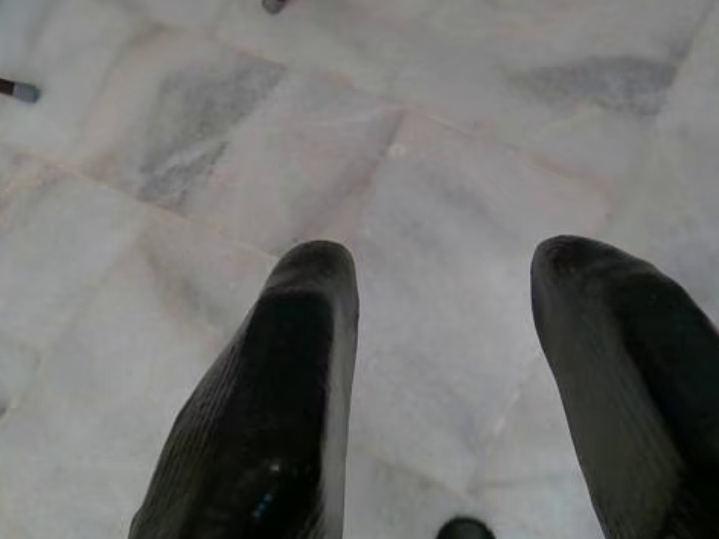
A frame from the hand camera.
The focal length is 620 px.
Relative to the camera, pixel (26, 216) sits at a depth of 88.0 cm.
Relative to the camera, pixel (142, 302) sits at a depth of 80.9 cm.
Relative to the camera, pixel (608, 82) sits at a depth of 76.6 cm.
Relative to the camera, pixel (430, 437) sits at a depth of 68.7 cm.
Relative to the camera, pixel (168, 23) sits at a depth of 91.1 cm.
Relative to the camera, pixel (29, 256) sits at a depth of 86.2 cm.
